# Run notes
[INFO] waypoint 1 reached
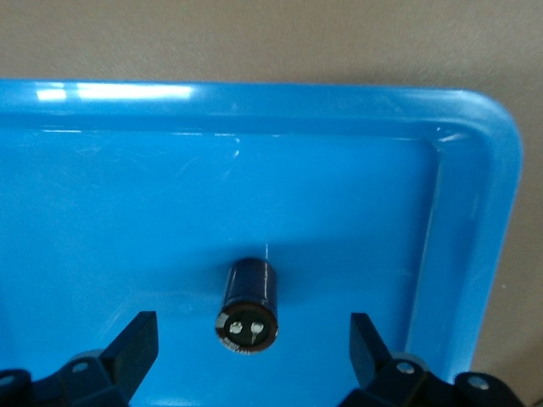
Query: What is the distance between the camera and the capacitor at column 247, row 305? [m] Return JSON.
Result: {"answer_m": 0.148}
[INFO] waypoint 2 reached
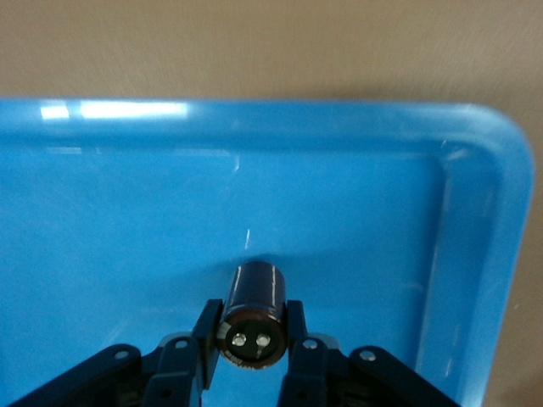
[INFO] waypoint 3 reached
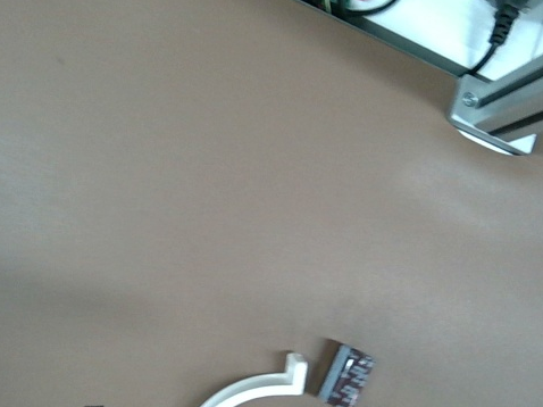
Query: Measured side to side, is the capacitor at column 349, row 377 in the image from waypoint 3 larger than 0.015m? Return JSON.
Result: {"answer": true}
